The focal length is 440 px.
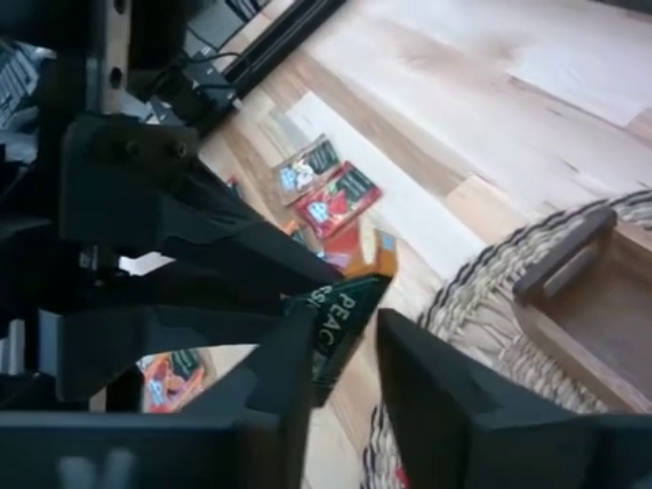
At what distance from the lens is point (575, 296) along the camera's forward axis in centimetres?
28.0

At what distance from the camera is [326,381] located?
0.361ft

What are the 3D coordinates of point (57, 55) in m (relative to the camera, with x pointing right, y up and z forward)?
(-0.072, 0.051, 0.113)

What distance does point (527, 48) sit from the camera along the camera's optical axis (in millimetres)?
422

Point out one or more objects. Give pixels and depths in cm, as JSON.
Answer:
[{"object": "wooden tray", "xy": [628, 313], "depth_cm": 27.1}]

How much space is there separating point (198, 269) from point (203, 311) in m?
0.031

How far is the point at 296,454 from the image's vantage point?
0.074 m

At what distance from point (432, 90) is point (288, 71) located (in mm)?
243

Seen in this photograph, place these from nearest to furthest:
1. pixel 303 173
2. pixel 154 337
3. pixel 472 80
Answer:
pixel 154 337 < pixel 472 80 < pixel 303 173

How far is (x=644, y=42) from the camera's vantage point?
365 mm

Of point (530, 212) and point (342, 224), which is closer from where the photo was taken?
point (530, 212)

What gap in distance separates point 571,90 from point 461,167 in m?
0.107

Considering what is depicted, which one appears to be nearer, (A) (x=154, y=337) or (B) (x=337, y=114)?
(A) (x=154, y=337)

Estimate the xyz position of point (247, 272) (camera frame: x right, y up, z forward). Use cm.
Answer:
(-2.1, -0.8, 12.0)

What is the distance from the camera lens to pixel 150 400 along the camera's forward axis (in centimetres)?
44.5

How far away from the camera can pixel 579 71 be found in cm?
38.3

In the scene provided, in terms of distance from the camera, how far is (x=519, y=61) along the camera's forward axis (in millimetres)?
420

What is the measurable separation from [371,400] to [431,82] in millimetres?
324
